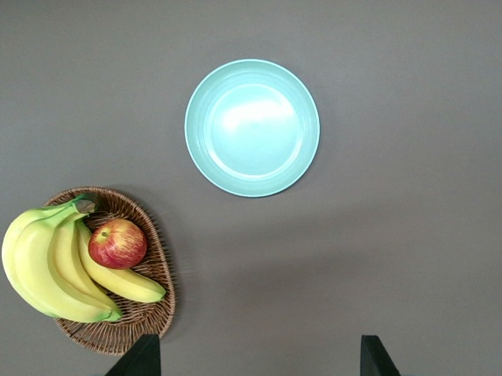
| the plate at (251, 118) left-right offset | Left by 0.04 metres |
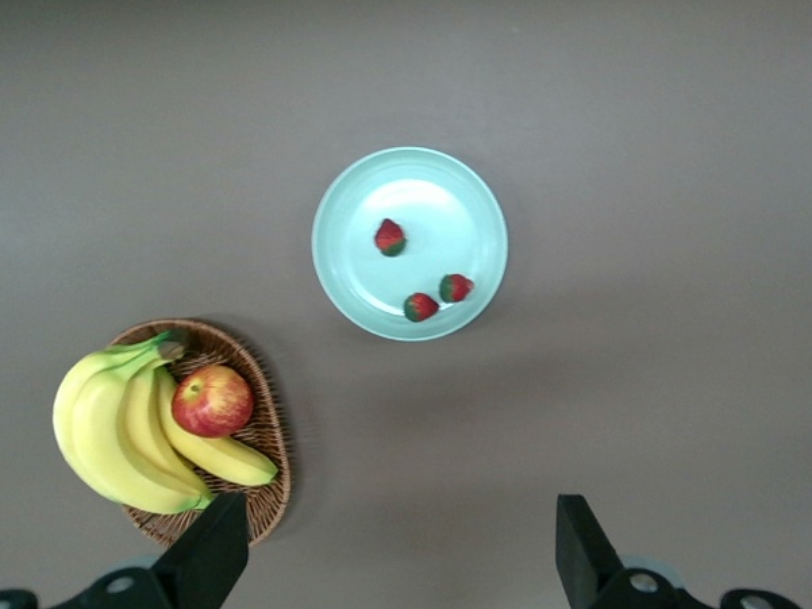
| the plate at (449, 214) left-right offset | Right by 0.02 metres |
